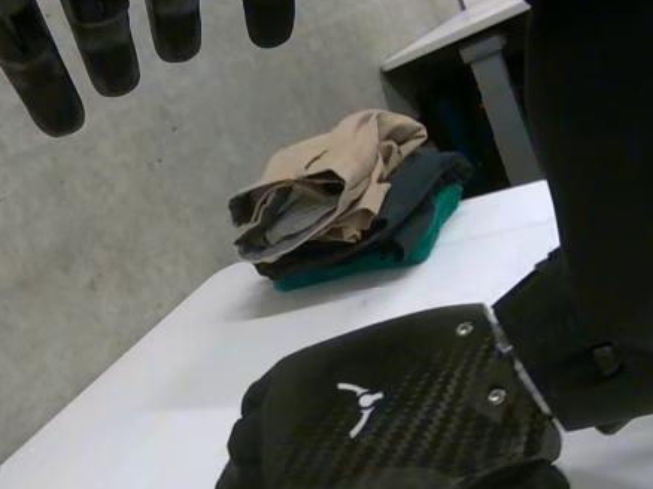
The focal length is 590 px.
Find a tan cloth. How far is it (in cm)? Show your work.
Position in the image: (322, 185)
Endpoints: (242, 233), (418, 146)
Size in the image = √((418 − 242)² + (233 − 146)²) = 196 px
True size ≈ 22.4 cm
Depth = focal length × true size ÷ size in the image = 590 × 22.4 ÷ 196 = 67.4 cm
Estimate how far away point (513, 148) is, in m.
1.663
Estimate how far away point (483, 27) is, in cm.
156.3
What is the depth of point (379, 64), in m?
1.734
